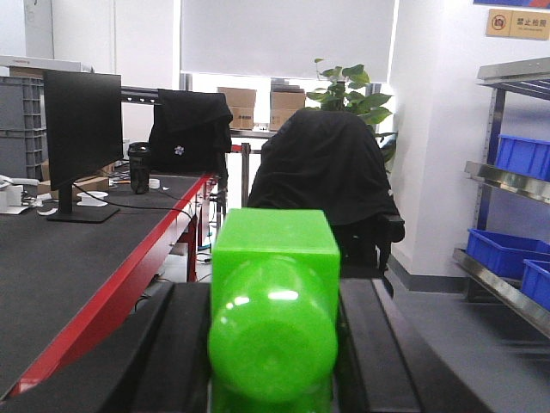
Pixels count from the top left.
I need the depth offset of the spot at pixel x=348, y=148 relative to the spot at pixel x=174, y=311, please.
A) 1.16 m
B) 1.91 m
B

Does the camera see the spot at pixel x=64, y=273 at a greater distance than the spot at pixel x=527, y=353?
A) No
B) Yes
A

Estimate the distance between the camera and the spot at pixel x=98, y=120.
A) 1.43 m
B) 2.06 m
A

